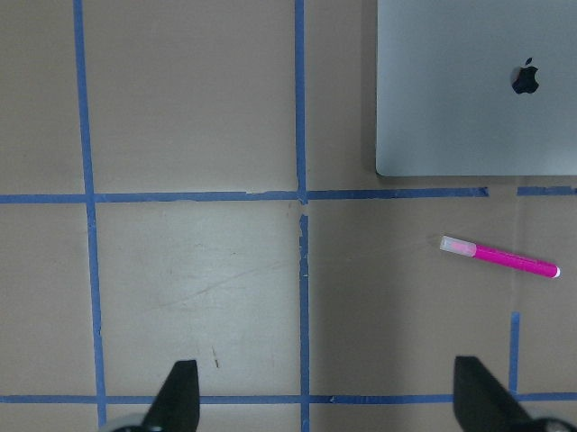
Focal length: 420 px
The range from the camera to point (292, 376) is 0.489 meters.
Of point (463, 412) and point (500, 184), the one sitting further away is point (500, 184).
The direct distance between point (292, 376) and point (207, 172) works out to 0.256 meters.
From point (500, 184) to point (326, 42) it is 0.246 meters.
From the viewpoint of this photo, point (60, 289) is 0.483 meters away.
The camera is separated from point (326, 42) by 0.450 meters.
